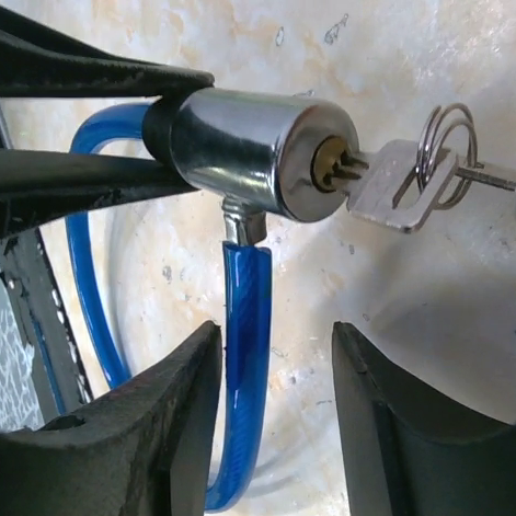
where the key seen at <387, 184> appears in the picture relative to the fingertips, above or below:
above
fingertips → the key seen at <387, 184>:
8 cm
